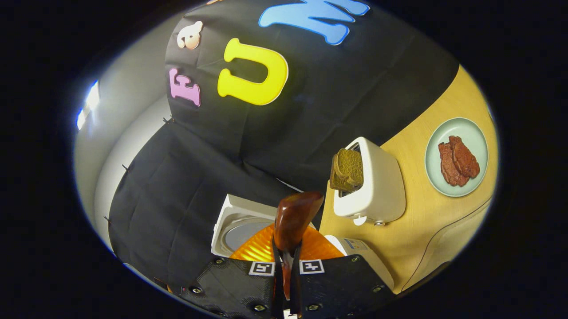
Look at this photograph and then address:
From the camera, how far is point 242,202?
23.4 centimetres

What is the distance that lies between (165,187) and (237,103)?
800 mm

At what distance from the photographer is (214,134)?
0.728m

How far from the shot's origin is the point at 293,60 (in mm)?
367

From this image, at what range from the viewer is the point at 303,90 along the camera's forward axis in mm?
436

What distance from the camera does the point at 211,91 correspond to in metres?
0.529

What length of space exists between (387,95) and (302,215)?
51.1cm

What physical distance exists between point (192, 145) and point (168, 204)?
0.488 m

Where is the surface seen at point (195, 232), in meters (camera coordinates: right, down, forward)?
(-0.549, 0.501, 0.653)

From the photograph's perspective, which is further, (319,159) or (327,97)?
(319,159)

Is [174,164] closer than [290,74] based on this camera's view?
No

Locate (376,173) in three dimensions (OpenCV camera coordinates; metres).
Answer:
(0.194, 0.028, 0.252)

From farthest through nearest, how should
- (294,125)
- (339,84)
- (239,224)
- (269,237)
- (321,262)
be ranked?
(294,125) > (339,84) > (239,224) > (269,237) > (321,262)

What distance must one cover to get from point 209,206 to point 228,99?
2.358 feet

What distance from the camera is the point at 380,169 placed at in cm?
26.3

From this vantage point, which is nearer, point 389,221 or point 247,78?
point 389,221

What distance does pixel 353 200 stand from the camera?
0.875 feet

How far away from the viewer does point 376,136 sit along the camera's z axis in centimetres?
46.4

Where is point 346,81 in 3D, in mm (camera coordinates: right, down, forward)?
(204, -299, 362)

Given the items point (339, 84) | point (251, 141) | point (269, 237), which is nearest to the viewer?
point (269, 237)

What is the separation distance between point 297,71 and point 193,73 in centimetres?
53.8

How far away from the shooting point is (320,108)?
46.6 cm

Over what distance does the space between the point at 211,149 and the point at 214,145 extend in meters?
0.030
